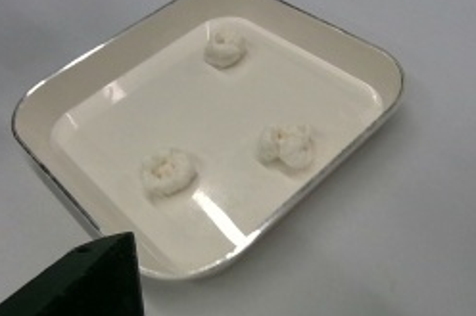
> What's the white puffy morsel seen at [166, 171]'s width in mm?
23 millimetres
> Which one is deeper in the image, the white puffy morsel seen at [166, 171] or the tray seen at [141, 100]?
the tray
